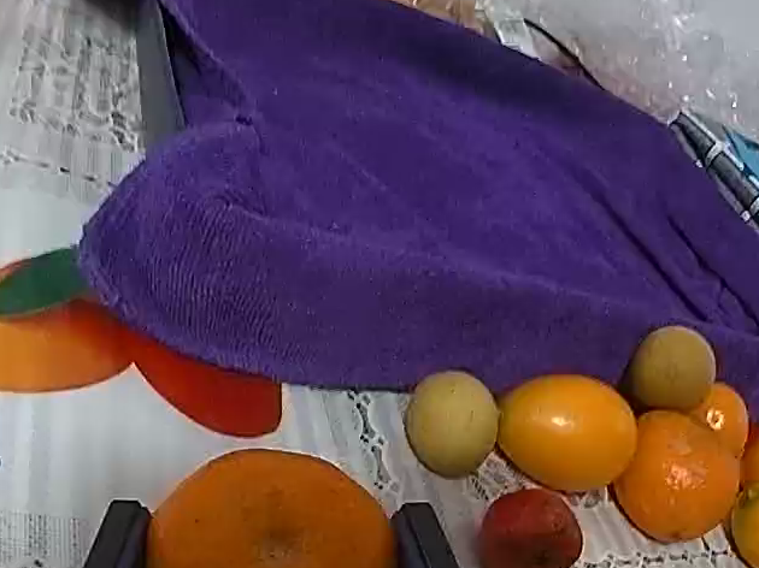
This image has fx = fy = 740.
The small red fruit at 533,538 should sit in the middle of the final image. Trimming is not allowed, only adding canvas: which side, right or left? right
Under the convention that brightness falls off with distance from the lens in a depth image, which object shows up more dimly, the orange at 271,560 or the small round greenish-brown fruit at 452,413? the small round greenish-brown fruit
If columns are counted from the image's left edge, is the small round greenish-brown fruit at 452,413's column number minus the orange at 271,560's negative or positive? positive
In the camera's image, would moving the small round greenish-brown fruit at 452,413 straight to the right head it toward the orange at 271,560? no
